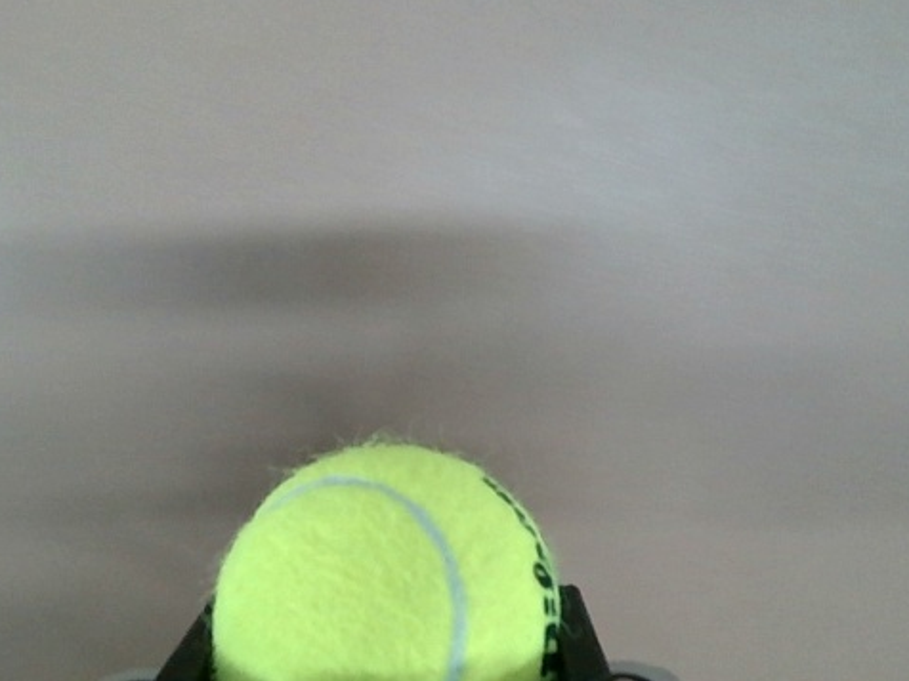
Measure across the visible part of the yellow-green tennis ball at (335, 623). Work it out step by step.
Actual span ≈ 6.0 cm
Opposite edges: (212, 623), (556, 623)
Span in pixels = 556 − 212 = 344 px
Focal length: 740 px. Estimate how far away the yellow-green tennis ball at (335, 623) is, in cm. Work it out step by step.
Distance from the camera = focal length × actual span / span in pixels = 740 × 6.0 / 344 = 12.9 cm
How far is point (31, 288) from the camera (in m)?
0.278
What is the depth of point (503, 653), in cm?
12.2
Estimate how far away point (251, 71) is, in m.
0.260
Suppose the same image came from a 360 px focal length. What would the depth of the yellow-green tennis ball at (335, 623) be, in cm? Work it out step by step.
Distance from the camera = focal length × actual span / span in pixels = 360 × 6.0 / 344 = 6.3 cm
